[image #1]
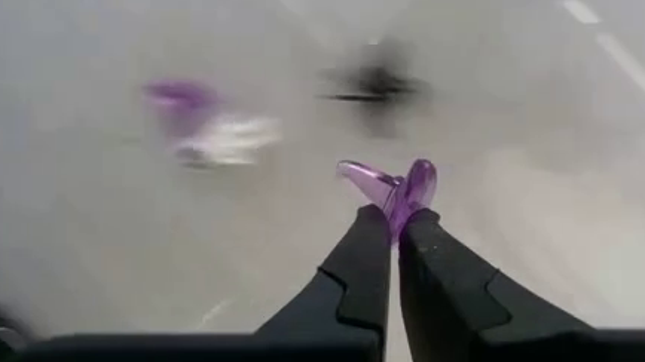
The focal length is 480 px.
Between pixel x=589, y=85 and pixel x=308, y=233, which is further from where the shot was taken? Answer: pixel x=308, y=233
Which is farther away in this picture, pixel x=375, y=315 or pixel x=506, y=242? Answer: pixel x=506, y=242
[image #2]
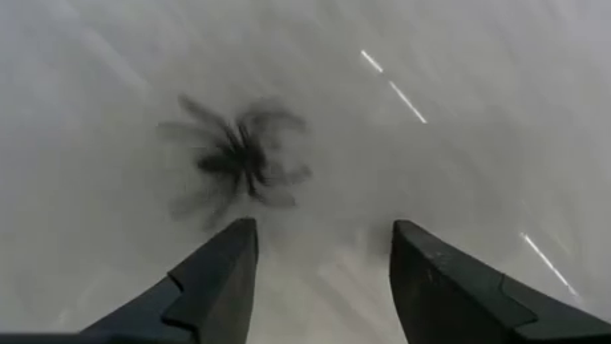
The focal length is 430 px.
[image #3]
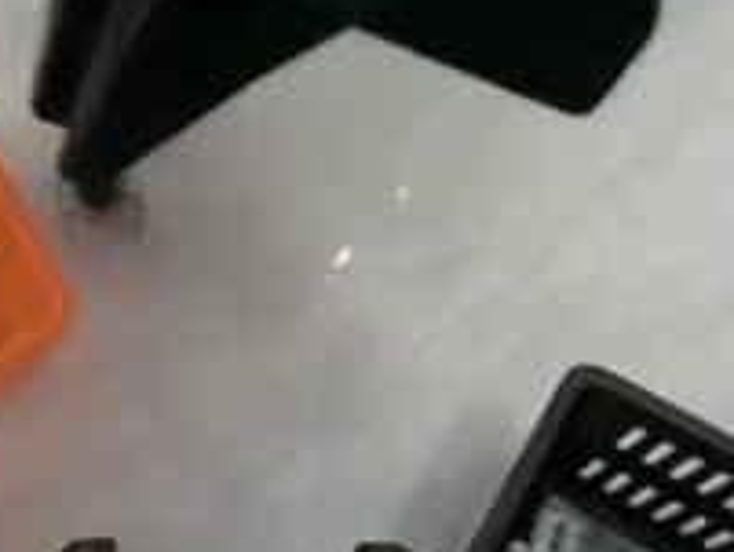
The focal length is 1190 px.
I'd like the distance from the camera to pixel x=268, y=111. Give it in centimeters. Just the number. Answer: 34.4
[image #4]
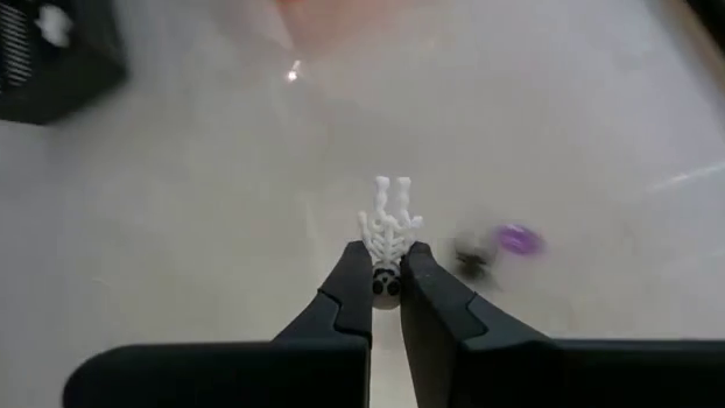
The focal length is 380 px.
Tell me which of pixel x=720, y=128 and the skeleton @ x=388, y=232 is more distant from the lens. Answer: pixel x=720, y=128
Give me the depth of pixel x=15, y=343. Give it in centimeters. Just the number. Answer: 27.3
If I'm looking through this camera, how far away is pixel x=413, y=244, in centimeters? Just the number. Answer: 10.8
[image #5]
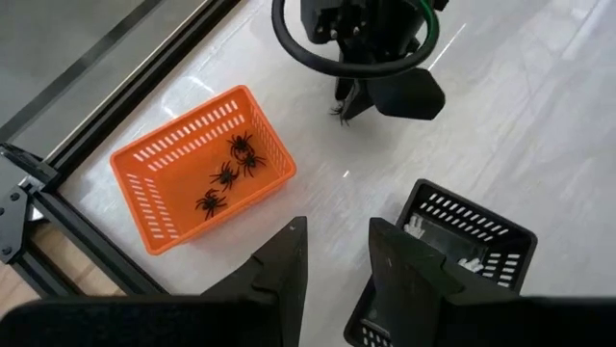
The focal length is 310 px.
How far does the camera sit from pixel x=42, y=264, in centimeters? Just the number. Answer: 32.0
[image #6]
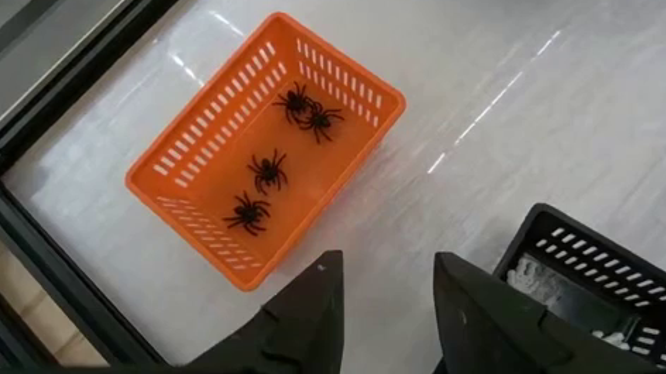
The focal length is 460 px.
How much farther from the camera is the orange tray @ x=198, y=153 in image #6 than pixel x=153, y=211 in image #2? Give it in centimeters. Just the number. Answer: 22.7
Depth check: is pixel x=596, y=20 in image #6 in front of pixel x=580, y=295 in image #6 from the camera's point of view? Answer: No
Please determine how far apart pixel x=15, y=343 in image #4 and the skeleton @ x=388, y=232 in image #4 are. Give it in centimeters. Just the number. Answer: 32.4
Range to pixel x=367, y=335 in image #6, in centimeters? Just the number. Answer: 30.4
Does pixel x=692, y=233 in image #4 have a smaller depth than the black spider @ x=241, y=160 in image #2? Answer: No
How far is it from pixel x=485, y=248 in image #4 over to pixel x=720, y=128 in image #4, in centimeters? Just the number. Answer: 13.1
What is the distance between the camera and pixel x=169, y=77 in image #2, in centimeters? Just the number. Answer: 9.1
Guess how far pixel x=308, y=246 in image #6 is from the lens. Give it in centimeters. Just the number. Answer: 32.4
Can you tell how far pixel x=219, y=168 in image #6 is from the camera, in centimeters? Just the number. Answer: 34.0
